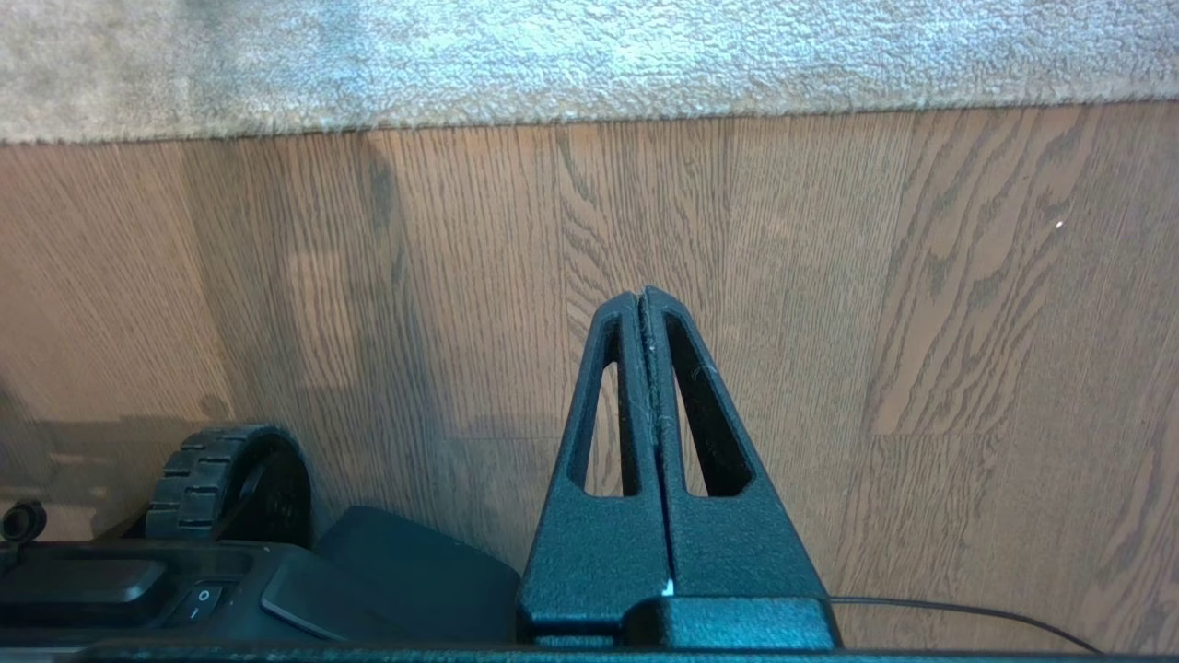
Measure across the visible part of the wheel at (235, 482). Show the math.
True span ~ 12.0 cm
Opposite edges: (159, 479), (309, 486)
Span in the image = sqrt((309 - 159)**2 + (486 - 479)**2) = 150 px
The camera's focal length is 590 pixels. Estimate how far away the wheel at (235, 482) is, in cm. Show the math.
Distance from the camera = focal length * true span / span in the image = 590 * 12.0 / 150 = 47.2 cm
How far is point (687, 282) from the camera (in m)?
0.467
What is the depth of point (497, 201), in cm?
45.0
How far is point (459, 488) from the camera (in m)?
0.566
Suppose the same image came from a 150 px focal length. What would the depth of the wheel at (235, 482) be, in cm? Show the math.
Distance from the camera = focal length * true span / span in the image = 150 * 12.0 / 150 = 12.0 cm
